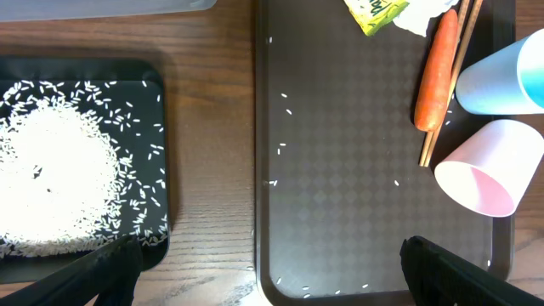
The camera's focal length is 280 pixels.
Which side should the gripper move toward to decrease its distance from the carrot @ [431, 104]? -> Right.
For avoiding the cup @ [494, 172], which lateral direction is correct for the gripper? -> Left.
If the camera-carrying gripper advances 0.4 m, do the fingertips travel past the point even with the carrot @ [431, 104]? (Y/N) -> Y.
Down or up in the picture: which way must the cup @ [494, 172] go to end up at the carrot @ [431, 104]? -> Up.
